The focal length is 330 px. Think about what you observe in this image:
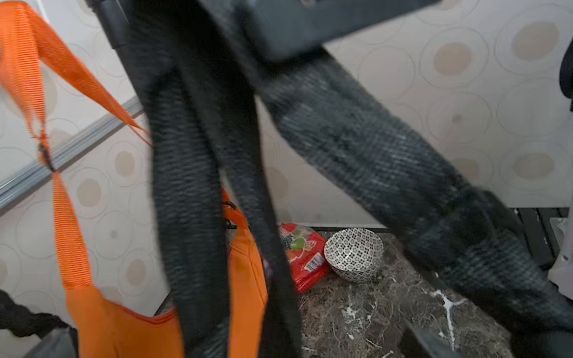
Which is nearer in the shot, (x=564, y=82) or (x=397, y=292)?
(x=564, y=82)

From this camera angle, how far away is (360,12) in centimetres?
9.2

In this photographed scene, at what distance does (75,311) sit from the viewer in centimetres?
24.3

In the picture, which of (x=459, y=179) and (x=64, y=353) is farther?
(x=459, y=179)

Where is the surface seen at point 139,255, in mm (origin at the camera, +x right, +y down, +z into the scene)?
(-369, 179, 784)

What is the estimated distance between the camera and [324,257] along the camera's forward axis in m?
0.72

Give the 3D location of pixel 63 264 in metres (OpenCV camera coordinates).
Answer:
(-0.177, 0.064, 0.240)

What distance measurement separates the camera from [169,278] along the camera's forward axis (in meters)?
0.10

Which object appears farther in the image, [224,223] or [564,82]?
[564,82]

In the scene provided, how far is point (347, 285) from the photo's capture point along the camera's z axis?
27.79 inches

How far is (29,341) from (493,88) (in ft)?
3.12

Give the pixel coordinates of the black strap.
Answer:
(357, 132)

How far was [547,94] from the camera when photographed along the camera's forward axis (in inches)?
24.83

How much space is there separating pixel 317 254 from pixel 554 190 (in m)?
0.46

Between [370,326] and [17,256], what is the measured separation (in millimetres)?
644

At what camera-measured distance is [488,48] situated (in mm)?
615

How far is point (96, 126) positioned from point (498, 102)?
805mm

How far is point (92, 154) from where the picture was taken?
672mm
